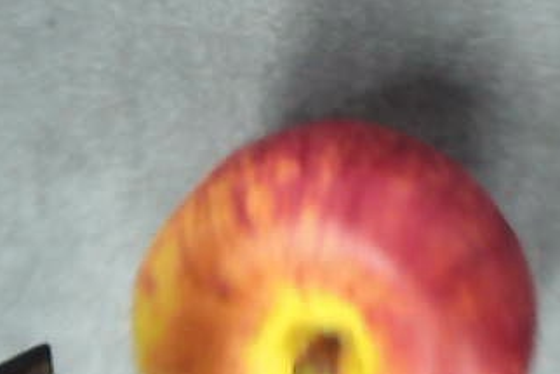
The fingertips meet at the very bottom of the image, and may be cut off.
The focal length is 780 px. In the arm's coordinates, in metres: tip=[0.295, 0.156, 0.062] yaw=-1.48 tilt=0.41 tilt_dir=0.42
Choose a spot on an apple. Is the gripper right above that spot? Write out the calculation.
Apple: at (333, 326)
Where the gripper would land: (336, 368)
Error right in the image ≈ 0.000 m
Error up in the image ≈ 0.008 m
Image right, in the arm's axes = (cos(yaw), sin(yaw)) = (cos(-1.48), sin(-1.48)) = (0.091, -0.996)
Image up, in the arm's axes = (-sin(yaw), cos(yaw)) = (0.996, 0.091)
Move = error right × image right + error up × image up = 0.000 × (0.091, -0.996) + 0.008 × (0.996, 0.091) = (0.008, 0.001) m
Goal = tip + move = (0.295, 0.156) + (0.008, 0.001) = (0.303, 0.157) m
Distance to move = √(0.008² + 0.001²) = 0.008 m
Lined up (within 0.02 m)? 0.008 < 0.02, so yes
